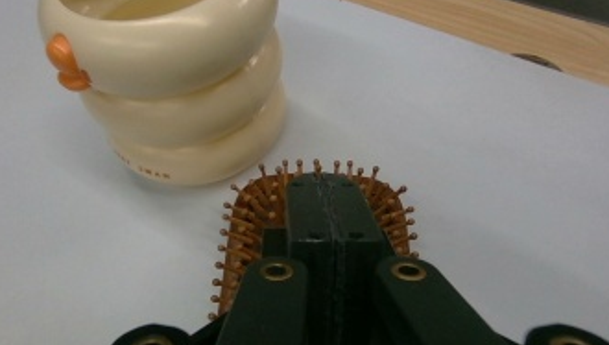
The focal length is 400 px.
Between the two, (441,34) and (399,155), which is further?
(441,34)

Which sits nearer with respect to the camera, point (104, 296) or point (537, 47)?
point (104, 296)

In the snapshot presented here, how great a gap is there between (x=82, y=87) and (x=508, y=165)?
0.216 metres

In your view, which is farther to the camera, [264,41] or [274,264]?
[264,41]

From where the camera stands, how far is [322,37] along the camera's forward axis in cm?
29.4

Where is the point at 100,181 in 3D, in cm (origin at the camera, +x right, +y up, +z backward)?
(-11.7, -0.5, -22.3)

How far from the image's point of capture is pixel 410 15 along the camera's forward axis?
337 millimetres

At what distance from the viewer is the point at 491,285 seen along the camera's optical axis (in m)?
0.188

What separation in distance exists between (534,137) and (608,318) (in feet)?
0.336

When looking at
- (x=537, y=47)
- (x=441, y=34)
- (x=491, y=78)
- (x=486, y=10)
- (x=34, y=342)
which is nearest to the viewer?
(x=34, y=342)

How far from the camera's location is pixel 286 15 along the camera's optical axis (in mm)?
311

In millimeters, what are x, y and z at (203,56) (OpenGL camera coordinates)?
(-39, 45, -155)

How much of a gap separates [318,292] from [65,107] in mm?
247

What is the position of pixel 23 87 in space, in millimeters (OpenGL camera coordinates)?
(-196, 59, -269)

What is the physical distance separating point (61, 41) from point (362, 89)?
0.569ft

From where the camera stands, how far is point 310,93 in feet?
0.860

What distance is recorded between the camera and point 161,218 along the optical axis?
0.209 m

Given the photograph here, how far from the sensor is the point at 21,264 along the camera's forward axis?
0.194m

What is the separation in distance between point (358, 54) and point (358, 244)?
0.736 ft

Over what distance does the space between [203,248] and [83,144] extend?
108mm

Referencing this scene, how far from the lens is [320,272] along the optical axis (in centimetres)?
8.3

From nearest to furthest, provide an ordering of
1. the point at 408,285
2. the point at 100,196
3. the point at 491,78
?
the point at 408,285 → the point at 100,196 → the point at 491,78

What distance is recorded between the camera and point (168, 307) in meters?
0.182
